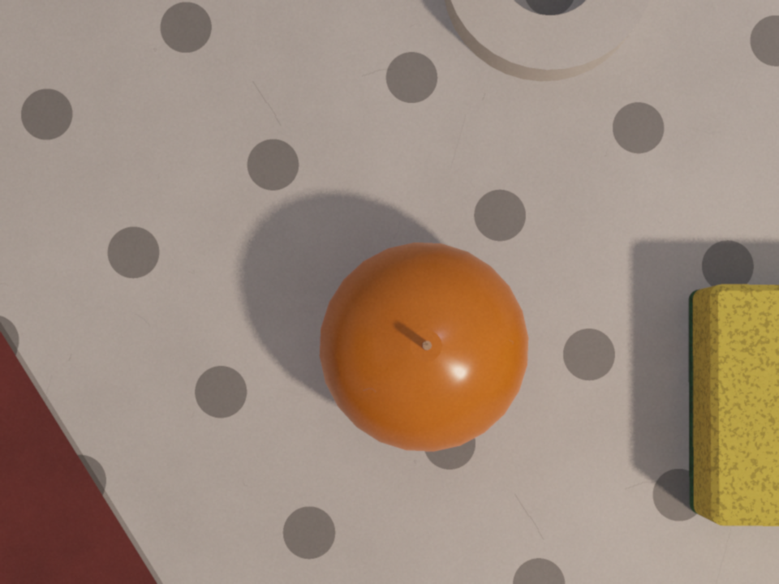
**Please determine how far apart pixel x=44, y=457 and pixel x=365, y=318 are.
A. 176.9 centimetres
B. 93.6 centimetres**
B. 93.6 centimetres

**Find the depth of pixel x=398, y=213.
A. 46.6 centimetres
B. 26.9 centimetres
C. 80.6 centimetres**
A. 46.6 centimetres

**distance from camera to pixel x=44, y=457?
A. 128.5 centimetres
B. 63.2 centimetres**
A. 128.5 centimetres

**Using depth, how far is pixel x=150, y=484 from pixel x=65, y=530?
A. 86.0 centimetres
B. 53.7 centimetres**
A. 86.0 centimetres

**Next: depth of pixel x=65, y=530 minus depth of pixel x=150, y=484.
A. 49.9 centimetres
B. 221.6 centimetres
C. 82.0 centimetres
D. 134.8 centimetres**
C. 82.0 centimetres

